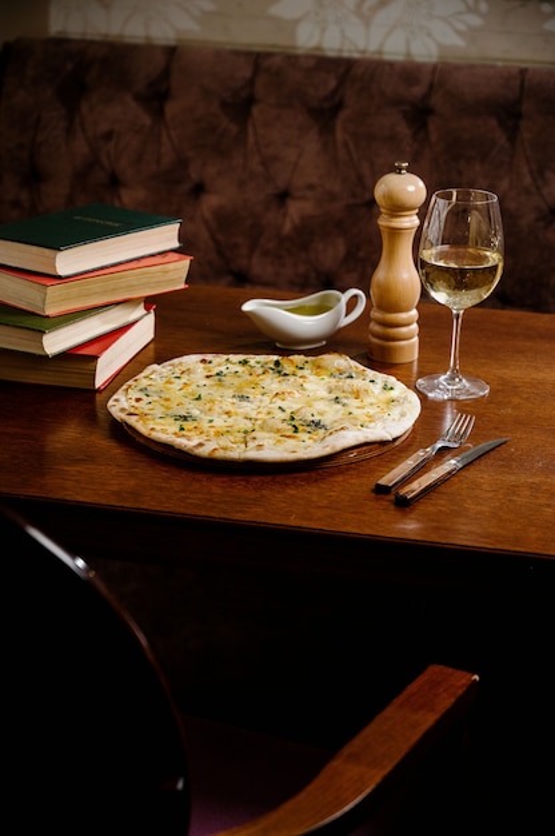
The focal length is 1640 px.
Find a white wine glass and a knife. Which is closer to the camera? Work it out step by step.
White wine glass: at (459, 271), depth ≈ 169.3 cm
Knife: at (443, 473), depth ≈ 151.8 cm
Compare the depths: 151.8 < 169.3
Answer: knife
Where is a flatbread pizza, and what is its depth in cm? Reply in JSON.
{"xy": [263, 406], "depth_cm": 165.3}
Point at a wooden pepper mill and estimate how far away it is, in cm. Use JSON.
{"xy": [395, 267], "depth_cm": 179.3}
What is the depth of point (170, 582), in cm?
240.8
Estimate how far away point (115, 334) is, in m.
1.78
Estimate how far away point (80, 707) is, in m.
1.16
